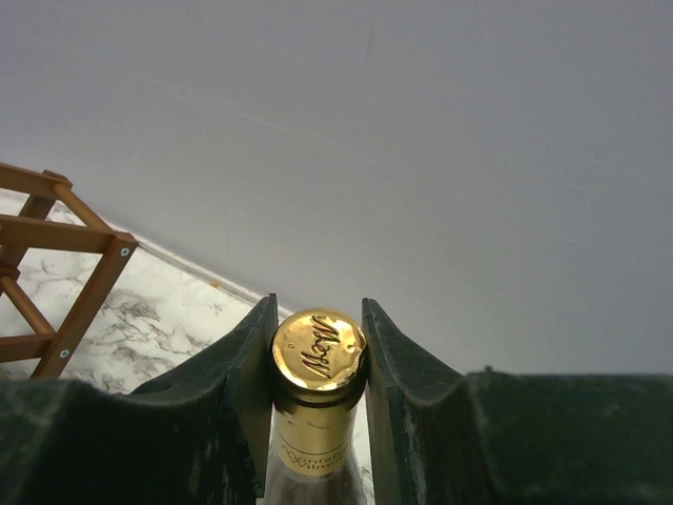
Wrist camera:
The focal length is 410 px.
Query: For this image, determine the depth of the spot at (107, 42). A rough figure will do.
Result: Around 0.38 m.
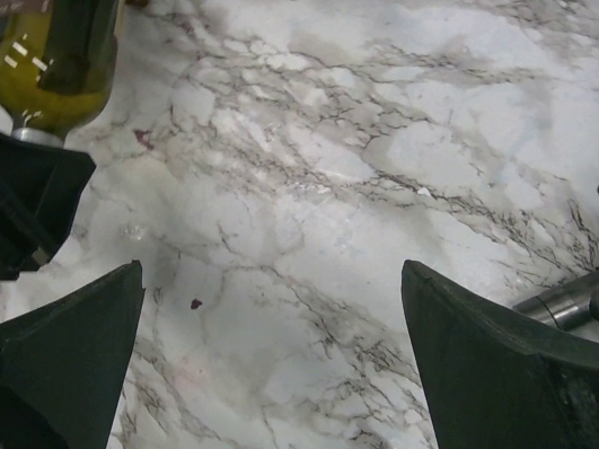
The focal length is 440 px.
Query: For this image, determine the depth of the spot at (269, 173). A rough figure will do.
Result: Around 0.34 m.
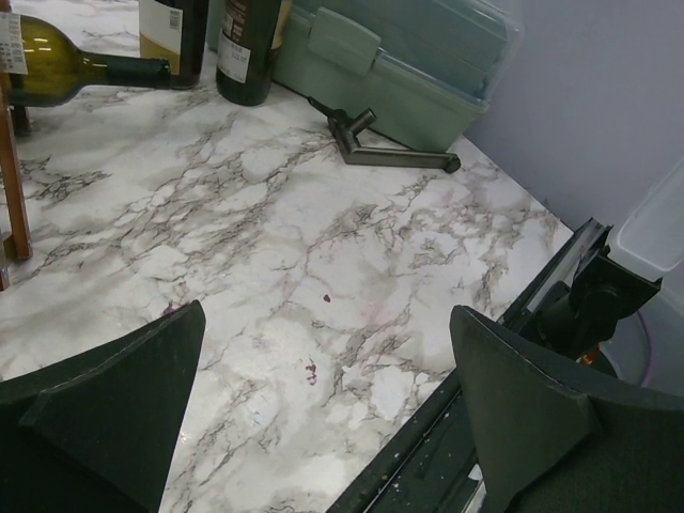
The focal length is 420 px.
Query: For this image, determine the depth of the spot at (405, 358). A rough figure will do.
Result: Around 0.43 m.
